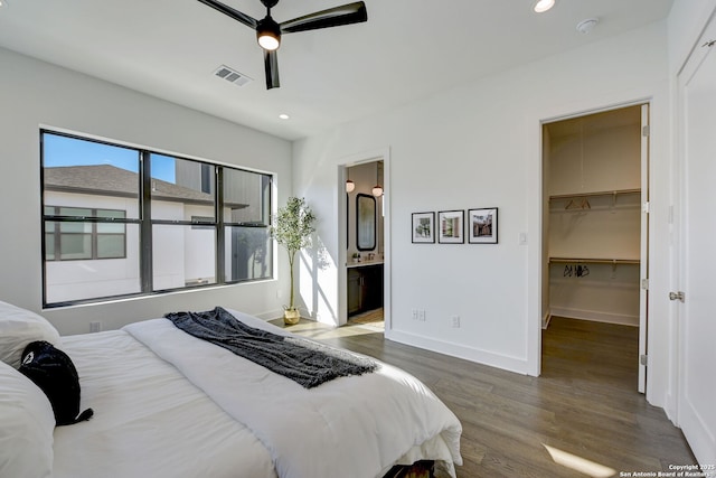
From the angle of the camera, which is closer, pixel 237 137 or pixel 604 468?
pixel 604 468

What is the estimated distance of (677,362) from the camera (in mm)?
2107

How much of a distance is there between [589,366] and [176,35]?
485cm

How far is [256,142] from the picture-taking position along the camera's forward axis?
4629 mm

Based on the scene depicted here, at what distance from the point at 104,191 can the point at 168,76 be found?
4.73 feet

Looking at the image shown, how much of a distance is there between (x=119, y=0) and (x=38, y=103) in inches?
61.2

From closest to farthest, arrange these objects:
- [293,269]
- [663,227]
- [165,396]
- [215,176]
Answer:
[165,396] < [663,227] < [215,176] < [293,269]

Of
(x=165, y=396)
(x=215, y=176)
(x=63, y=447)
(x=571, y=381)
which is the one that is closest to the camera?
(x=63, y=447)

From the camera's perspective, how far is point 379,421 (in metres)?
1.28

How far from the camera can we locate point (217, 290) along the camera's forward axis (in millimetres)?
4148

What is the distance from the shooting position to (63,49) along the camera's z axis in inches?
105

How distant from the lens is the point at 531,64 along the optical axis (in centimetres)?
289

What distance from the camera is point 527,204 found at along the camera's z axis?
2.89m

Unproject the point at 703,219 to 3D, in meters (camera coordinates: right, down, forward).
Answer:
(1.99, -0.11, 1.73)

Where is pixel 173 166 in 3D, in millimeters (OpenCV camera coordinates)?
(-2358, -932, 3850)

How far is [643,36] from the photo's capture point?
7.88 ft

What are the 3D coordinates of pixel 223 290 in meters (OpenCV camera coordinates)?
(-1.89, 0.72, 4.22)

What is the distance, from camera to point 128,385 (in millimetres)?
1438

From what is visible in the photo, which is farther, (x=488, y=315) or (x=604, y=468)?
(x=488, y=315)

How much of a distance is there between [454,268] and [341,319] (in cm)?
199

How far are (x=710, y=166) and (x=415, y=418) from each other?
2098 mm

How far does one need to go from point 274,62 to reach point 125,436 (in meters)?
2.42

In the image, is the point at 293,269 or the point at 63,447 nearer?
the point at 63,447
